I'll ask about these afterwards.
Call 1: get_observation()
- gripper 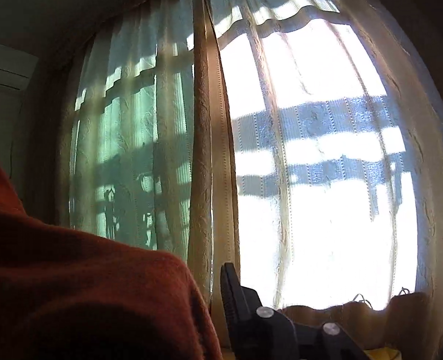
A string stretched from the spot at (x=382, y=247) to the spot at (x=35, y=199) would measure 1641 millimetres.
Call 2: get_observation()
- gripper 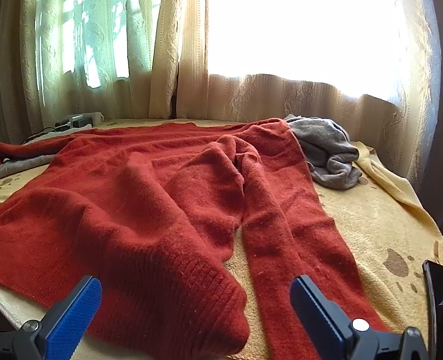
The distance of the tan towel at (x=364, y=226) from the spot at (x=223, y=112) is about 532 millimetres.
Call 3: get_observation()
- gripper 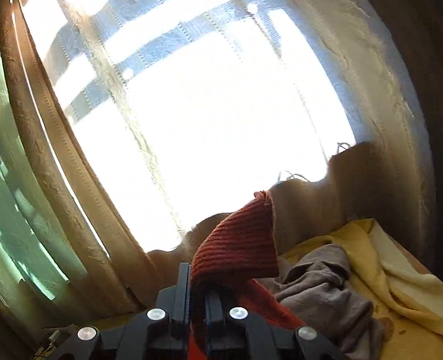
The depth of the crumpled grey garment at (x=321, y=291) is 246 millimetres.
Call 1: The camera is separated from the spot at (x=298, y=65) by 589 millimetres.
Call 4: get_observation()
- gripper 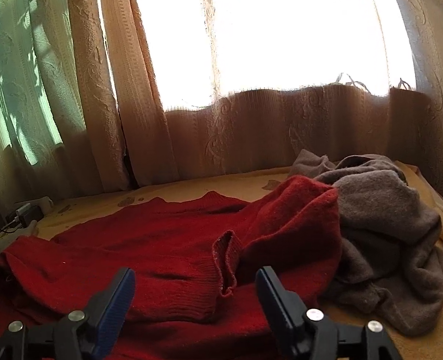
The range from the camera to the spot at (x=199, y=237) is 279 millimetres.
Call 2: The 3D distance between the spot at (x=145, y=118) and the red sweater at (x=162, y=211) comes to 657 millimetres.
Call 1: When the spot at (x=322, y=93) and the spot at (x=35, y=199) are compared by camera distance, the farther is the spot at (x=35, y=199).
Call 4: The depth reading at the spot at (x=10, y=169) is 558 millimetres.
